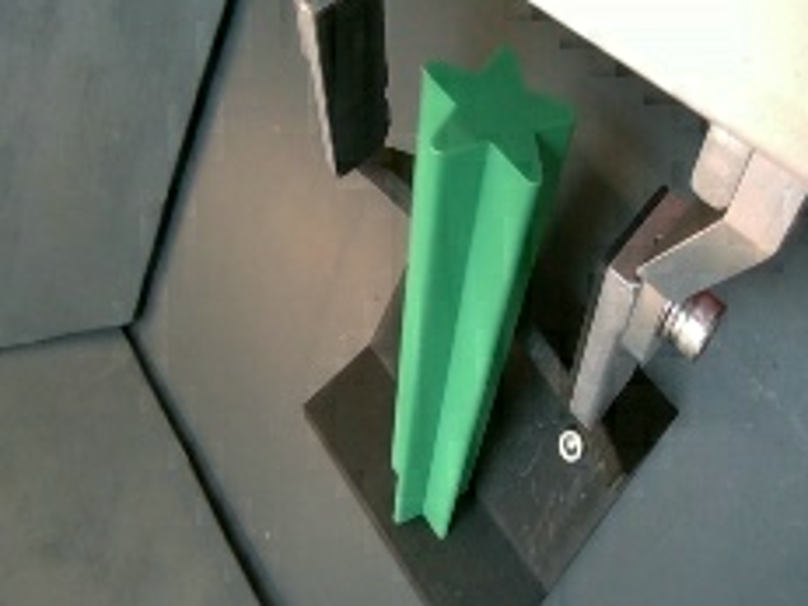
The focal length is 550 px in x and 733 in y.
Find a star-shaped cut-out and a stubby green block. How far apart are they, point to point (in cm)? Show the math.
Star-shaped cut-out: pixel (491, 106), depth ≈ 11.8 cm
Stubby green block: pixel (491, 148), depth ≈ 11.3 cm
Difference across the image ≈ 0.8 cm
Depth difference = 11.8 − 11.3 = 0.5 cm
Straight-line distance = √(difference across the image² + depth difference²) = √(0.8² + 0.5²) = 0.9 cm
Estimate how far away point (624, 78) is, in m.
0.20
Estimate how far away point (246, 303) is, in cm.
32.7
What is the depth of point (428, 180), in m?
0.12
